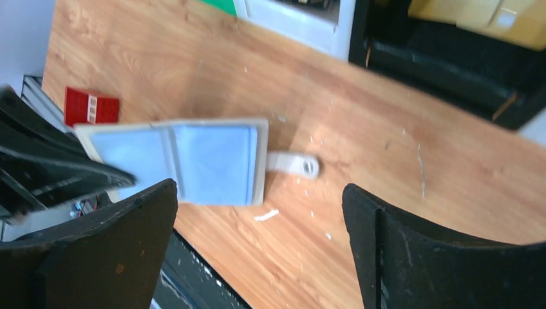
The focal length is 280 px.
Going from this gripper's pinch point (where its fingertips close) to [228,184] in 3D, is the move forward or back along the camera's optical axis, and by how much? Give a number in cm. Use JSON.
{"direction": "forward", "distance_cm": 12.4}

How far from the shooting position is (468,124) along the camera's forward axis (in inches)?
8.14

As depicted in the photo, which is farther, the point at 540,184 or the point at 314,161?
the point at 314,161

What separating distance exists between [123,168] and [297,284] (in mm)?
209

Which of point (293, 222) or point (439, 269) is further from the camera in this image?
point (293, 222)

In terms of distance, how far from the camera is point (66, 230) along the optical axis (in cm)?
7.9

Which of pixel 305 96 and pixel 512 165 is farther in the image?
pixel 305 96

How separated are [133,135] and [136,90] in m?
0.207

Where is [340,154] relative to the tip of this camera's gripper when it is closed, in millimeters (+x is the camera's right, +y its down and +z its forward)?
(71, -16, 109)

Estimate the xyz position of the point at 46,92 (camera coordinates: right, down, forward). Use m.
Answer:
(-0.451, -0.122, 0.549)

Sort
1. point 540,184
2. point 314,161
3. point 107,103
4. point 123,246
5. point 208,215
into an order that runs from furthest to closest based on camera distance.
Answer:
point 107,103 > point 208,215 > point 314,161 > point 540,184 > point 123,246

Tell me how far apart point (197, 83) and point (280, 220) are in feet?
0.631

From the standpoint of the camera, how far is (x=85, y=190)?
255 millimetres

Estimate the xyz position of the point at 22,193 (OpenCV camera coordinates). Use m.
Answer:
(-0.210, 0.034, 0.232)

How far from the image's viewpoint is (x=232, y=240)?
1.090 feet

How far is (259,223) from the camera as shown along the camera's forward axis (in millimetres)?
310

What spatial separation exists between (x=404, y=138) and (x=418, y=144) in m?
0.012

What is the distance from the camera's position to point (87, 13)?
1.487 feet

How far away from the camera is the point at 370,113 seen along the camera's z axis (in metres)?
0.241

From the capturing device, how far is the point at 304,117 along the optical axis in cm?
27.3

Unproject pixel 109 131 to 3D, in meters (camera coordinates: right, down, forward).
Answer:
(-0.130, -0.017, 0.222)

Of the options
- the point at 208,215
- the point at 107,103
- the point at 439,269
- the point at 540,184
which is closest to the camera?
the point at 439,269

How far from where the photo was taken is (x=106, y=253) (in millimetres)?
84

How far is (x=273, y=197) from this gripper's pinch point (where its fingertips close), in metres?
0.152

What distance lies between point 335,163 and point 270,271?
0.146m

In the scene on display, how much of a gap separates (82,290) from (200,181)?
19.7 cm

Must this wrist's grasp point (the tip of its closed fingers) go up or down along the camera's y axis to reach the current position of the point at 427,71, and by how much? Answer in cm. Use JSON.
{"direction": "up", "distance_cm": 7.2}
